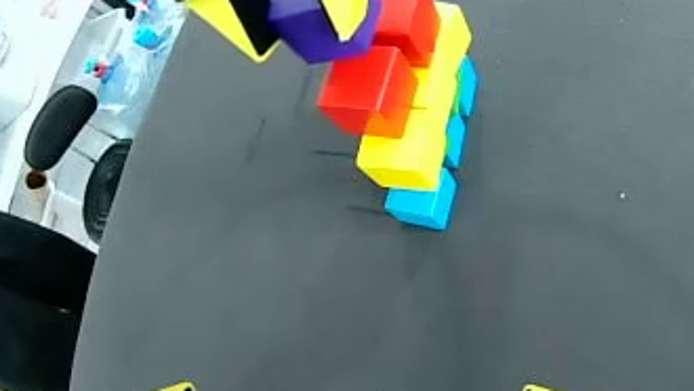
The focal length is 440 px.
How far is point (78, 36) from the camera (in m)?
1.37
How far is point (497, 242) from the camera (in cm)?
25.0
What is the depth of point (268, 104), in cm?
35.7
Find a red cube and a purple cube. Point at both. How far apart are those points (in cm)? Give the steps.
Red cube: at (369, 89), depth ≈ 17.1 cm
Purple cube: at (299, 19), depth ≈ 14.7 cm
Difference in the image plane ≈ 3.2 cm
Depth difference = 17.1 - 14.7 = 2.4 cm
Distance = √(difference in the image plane² + depth difference²) = √(3.2² + 2.4²) = 4.0 cm
